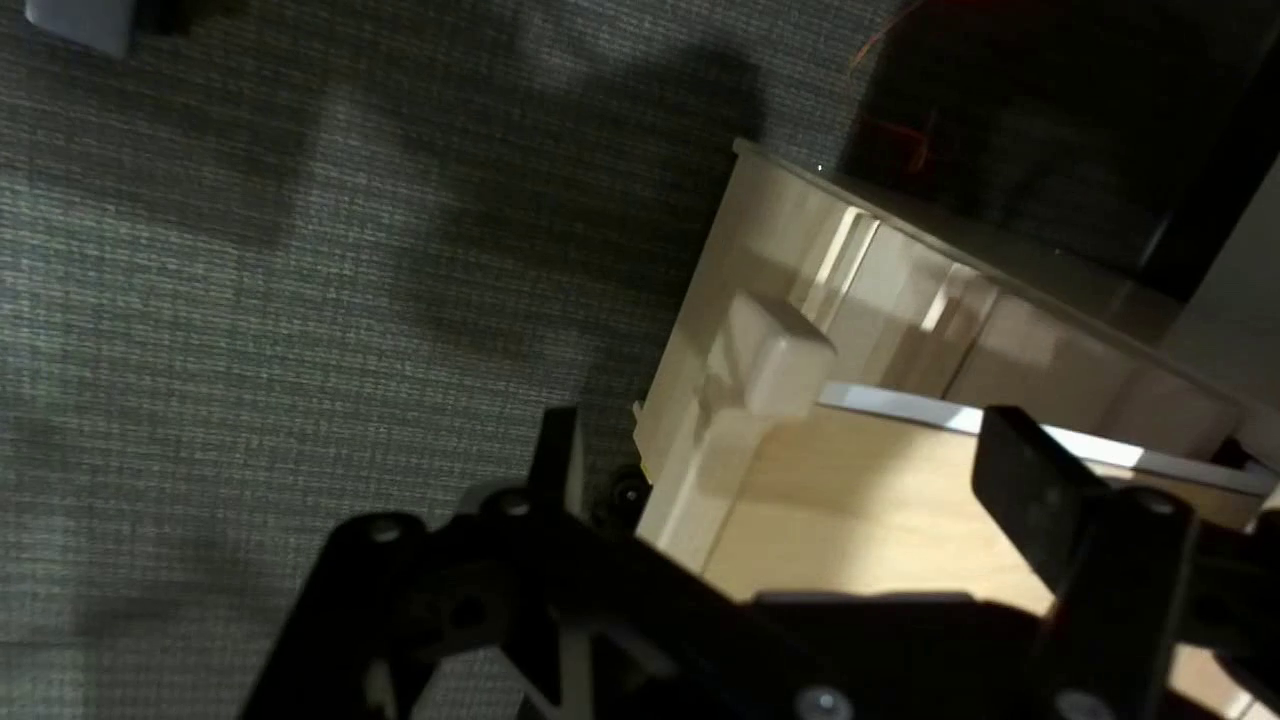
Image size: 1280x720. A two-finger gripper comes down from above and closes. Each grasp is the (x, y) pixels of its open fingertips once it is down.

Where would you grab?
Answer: [[668, 392], [835, 401]]

